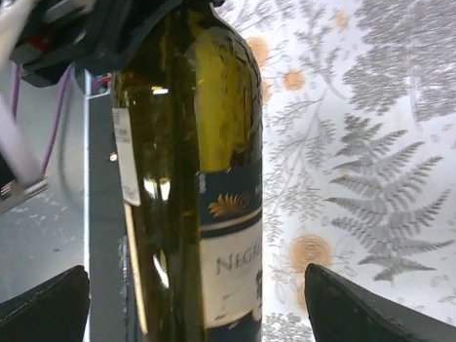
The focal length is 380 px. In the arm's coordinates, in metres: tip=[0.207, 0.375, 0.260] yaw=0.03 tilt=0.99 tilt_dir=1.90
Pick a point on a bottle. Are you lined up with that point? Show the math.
Bottle: at (188, 127)
Spot straight below the gripper: (231, 270)
Gap right in the image ≈ -0.006 m
Gap up in the image ≈ 0.062 m
Image right, in the arm's axes = (cos(yaw), sin(yaw)) = (cos(0.03), sin(0.03)) = (1.000, 0.030)
Image up, in the arm's axes = (-sin(yaw), cos(yaw)) = (-0.030, 1.000)
Move = gap right × image right + gap up × image up = -0.006 × (1.000, 0.030) + 0.062 × (-0.030, 1.000) = (-0.008, 0.062) m
Goal = tip + move = (0.207, 0.375) + (-0.008, 0.062) = (0.199, 0.437) m
Distance to move = √((-0.008)² + 0.062²) = 0.063 m
Lined up (within 0.02 m)? 0.063 ≥ 0.02, so no
